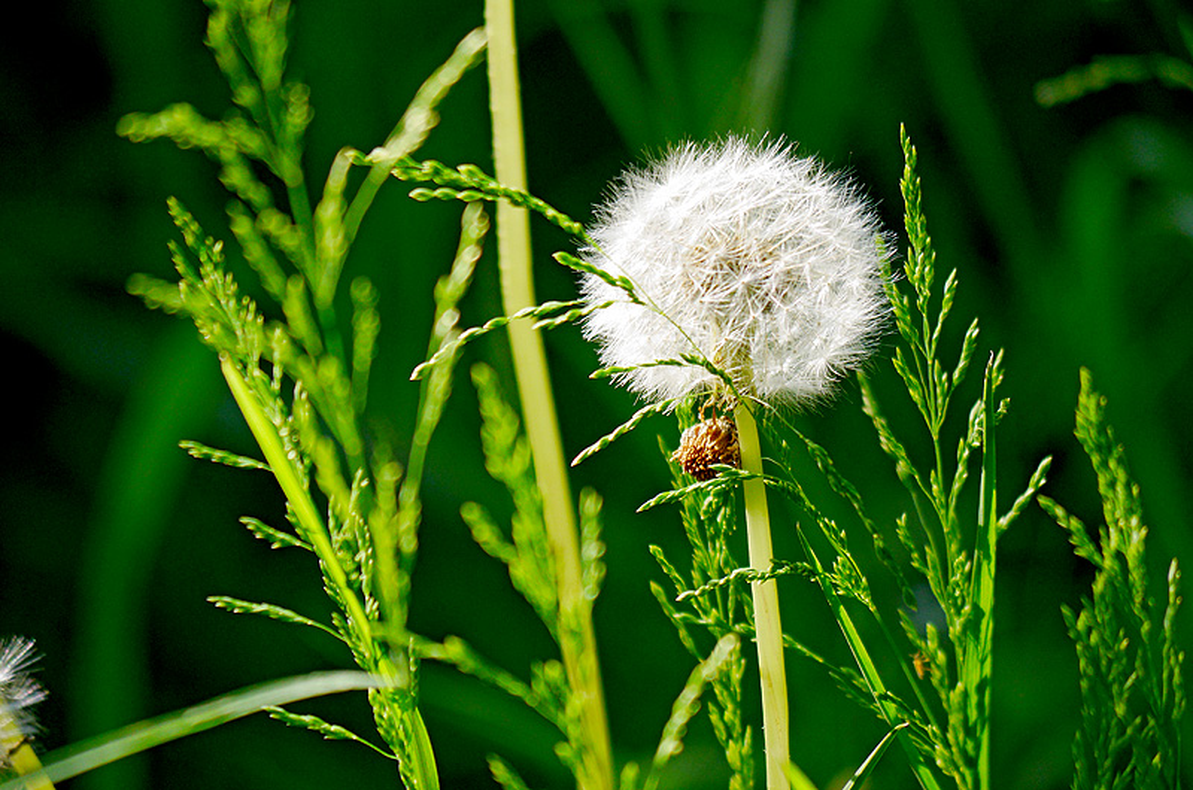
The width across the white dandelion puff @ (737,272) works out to 5 centimeters.
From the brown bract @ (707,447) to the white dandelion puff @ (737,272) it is 3 centimeters.
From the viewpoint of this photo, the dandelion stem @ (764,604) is 18 centimeters away.
